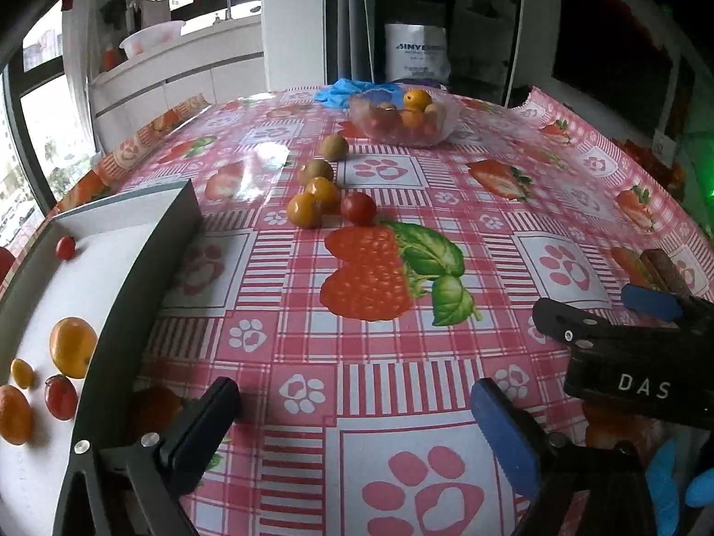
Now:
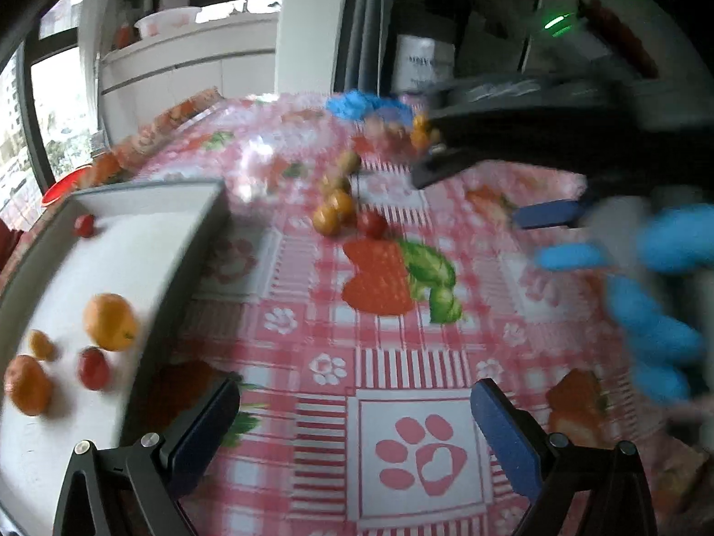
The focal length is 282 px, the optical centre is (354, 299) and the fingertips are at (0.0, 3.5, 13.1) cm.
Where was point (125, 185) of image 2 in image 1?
[101, 202]
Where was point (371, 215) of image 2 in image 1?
[355, 198]
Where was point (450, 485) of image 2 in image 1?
[461, 534]
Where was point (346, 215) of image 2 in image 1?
[327, 202]
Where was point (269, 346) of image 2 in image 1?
[233, 367]
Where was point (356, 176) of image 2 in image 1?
[343, 162]
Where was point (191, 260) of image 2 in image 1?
[151, 273]
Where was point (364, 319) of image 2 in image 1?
[348, 327]
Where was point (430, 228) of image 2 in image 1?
[430, 208]
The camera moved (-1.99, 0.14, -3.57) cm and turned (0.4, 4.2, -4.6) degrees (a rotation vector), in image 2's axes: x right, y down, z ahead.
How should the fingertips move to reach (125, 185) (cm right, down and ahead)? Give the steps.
Match in image 1: (101, 202)
Lens distortion: too large to triangulate
Depth: about 18.3 cm
Right of the camera: about -21.6 cm
Down from the camera: about -10.7 cm
From the fingertips = (right, down, depth) - fingertips = (-21.6, -10.7, 18.3) - (0.0, 3.5, 13.1) = (-21.6, -14.2, 5.2) cm
Would closing now pinch that exact spot? no
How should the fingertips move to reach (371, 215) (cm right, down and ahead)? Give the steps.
Match in image 1: (355, 198)
Lens distortion: small
Without the rotation = (355, 198) rotated by (-0.4, -4.2, 4.6) degrees = (342, 200)
Parallax in x = 342 - 371 = -29 px
Pixels from centre = 342 - 354 = -12 px
Depth = (focal length * move right - pixels from centre * move ahead) / parallax = (282 * (-1.99) - (-12) * (-3.57)) / (-29) = (-561.18 - 42.84) / (-29) = -604.02 / (-29) = 20.8 cm
Right of the camera: about 1.2 cm
Down from the camera: about -6.4 cm
From the fingertips = (right, down, depth) - fingertips = (1.2, -6.4, 20.8) - (0.0, 3.5, 13.1) = (1.2, -9.9, 7.7) cm
Would closing now pinch that exact spot? no
